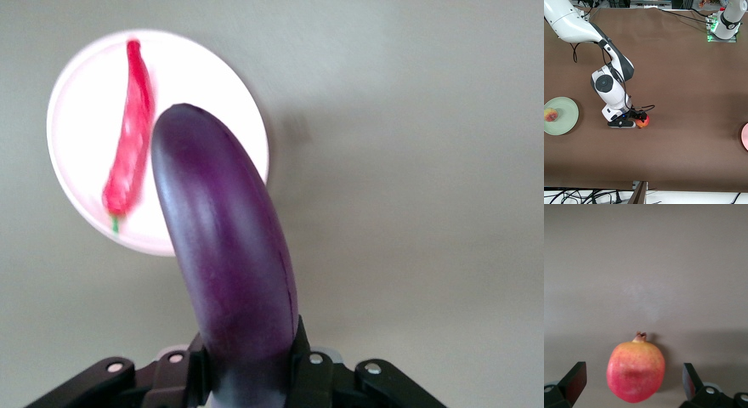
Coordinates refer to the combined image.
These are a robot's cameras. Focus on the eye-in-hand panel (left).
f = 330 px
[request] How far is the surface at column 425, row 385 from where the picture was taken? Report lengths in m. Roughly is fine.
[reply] 0.41
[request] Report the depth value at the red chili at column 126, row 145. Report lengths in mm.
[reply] 297
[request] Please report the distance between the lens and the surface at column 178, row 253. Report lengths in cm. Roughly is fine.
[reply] 10
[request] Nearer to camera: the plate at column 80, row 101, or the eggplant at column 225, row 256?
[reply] eggplant
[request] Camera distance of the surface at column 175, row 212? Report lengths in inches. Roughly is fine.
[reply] 4
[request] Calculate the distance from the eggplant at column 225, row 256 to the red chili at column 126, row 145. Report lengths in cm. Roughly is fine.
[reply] 24
